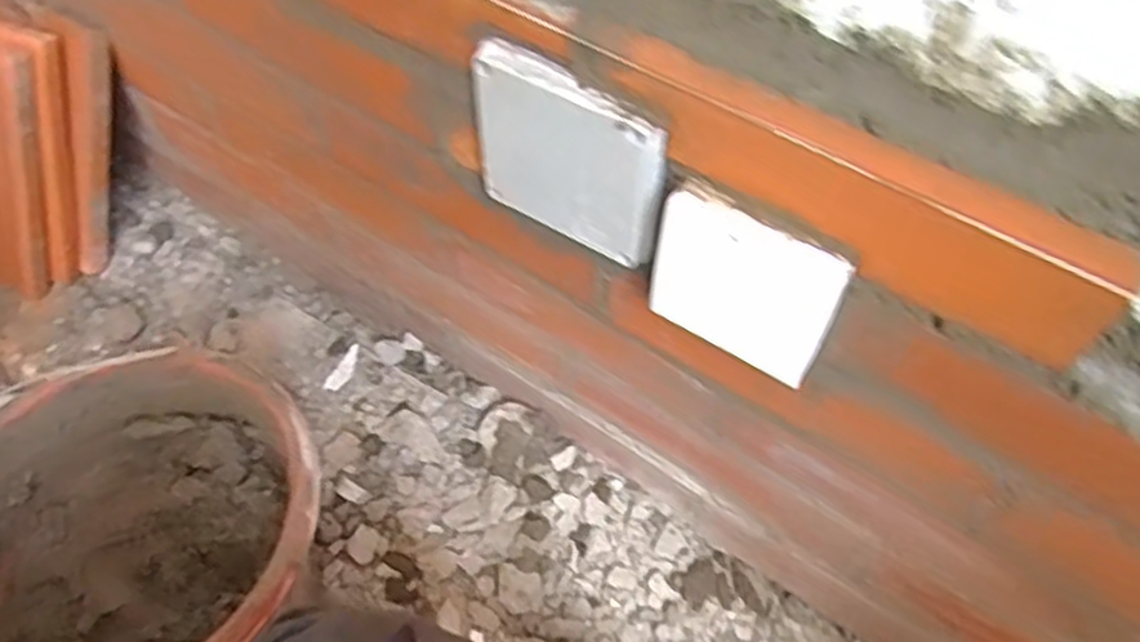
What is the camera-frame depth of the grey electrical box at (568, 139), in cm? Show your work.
Edge pixels: (482, 40), (646, 263)
Physical size across the line of sight ≈ 14.4 cm
Apparent size = √((646 − 482)² + (263 − 40)²) = 277 px
Focal length ≈ 840 px
Distance from the camera = focal length × physical size ÷ apparent size = 840 × 14.4 ÷ 277 = 43.7 cm
